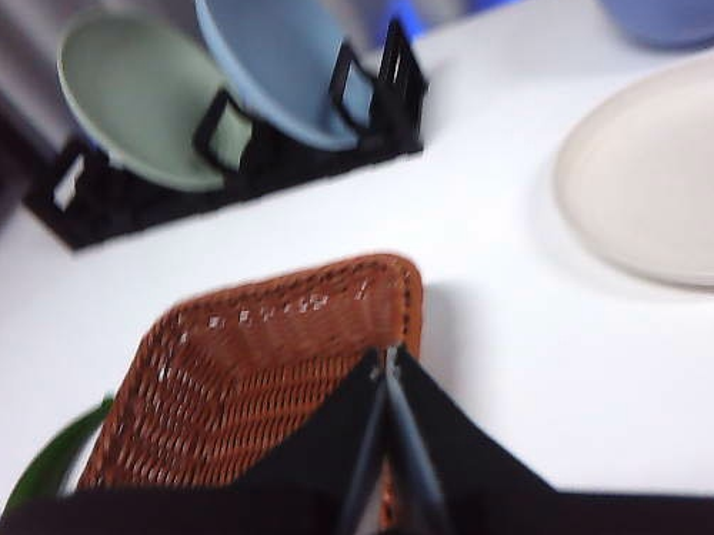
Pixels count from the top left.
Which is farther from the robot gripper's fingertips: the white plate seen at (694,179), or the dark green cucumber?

The dark green cucumber.

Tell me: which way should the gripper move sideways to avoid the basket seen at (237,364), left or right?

Right.

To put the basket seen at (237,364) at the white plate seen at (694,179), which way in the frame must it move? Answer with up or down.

Up.

